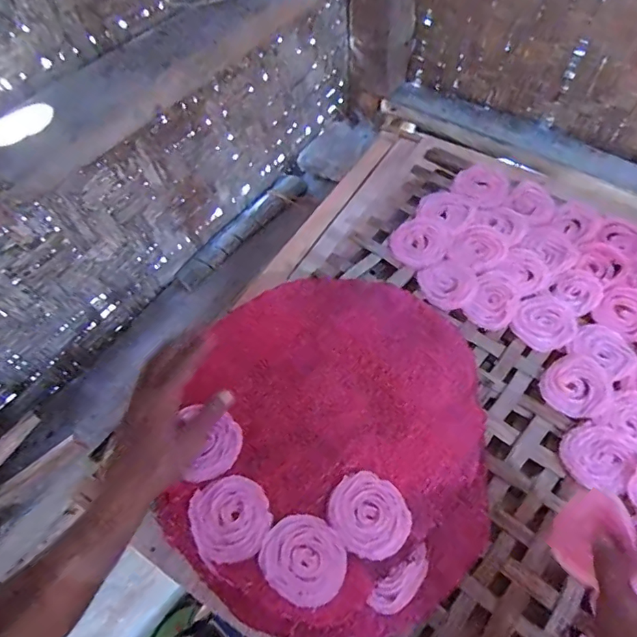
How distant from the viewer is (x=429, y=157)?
70.3 cm

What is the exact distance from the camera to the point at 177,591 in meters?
1.093

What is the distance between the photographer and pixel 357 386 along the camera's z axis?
0.517 m

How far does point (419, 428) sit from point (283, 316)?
199 millimetres

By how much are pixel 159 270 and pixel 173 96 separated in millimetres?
304

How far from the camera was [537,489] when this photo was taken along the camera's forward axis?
0.473 metres

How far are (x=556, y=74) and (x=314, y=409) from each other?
2.380ft

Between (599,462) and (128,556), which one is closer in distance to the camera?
(599,462)

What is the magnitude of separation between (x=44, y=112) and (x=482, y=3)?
2.336 feet

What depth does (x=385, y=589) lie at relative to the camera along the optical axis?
415 millimetres

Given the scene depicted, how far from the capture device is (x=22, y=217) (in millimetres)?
548

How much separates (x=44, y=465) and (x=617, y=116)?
1018 mm

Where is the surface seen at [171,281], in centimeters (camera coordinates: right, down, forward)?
(-24.9, -6.3, 79.5)

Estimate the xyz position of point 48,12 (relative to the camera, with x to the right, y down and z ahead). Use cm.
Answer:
(-27.4, -31.1, 47.4)

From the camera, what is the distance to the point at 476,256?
603 millimetres

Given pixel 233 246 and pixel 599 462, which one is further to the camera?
pixel 233 246

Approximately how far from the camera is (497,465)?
48.3cm

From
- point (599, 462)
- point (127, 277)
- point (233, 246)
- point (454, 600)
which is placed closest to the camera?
point (454, 600)

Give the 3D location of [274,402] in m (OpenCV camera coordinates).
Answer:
(-0.048, 0.090, 0.504)

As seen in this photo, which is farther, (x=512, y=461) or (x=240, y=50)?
(x=240, y=50)

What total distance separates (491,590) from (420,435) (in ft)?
0.490

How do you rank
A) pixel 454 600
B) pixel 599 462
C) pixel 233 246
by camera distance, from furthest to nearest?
pixel 233 246, pixel 599 462, pixel 454 600

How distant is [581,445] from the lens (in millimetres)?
488
